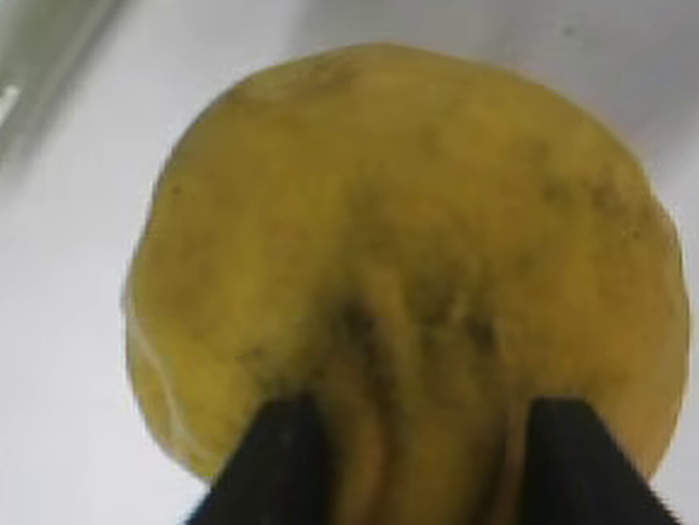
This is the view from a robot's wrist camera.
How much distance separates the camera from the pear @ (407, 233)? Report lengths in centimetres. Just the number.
12.8
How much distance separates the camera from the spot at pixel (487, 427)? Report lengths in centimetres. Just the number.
11.8
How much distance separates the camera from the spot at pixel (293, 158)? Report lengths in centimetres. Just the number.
13.7
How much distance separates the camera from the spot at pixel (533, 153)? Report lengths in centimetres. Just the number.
14.2
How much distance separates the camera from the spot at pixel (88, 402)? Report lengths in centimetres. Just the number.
23.8
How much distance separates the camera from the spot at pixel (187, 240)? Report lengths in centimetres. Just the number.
13.7
